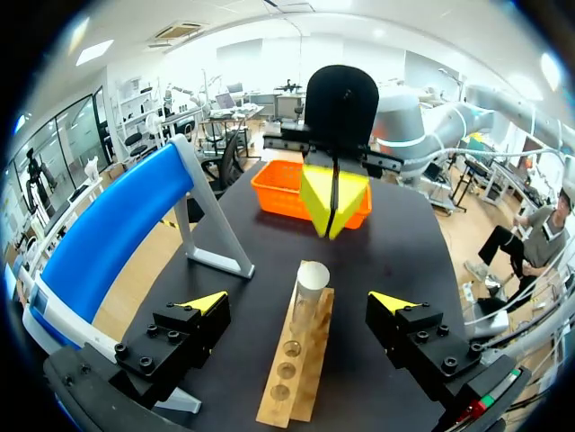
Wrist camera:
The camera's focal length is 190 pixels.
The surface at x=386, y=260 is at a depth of 39.7 cm.
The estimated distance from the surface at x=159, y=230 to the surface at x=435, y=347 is 197.7 cm.
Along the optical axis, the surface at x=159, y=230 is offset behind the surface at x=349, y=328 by 119.3 cm.
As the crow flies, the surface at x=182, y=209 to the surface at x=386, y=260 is 42.9 cm.
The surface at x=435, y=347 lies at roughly 4.1 cm from the camera.
